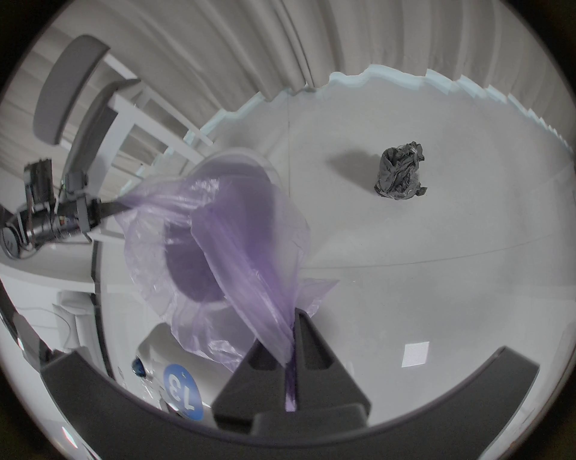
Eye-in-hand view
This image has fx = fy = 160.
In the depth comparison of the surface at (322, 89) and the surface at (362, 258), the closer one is the surface at (362, 258).
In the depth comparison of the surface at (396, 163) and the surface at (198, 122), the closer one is the surface at (396, 163).
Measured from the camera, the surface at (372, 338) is 28 cm away.
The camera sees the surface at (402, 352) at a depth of 25 cm.
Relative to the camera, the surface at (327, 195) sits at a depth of 39 cm.
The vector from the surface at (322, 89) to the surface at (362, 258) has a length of 65 cm.
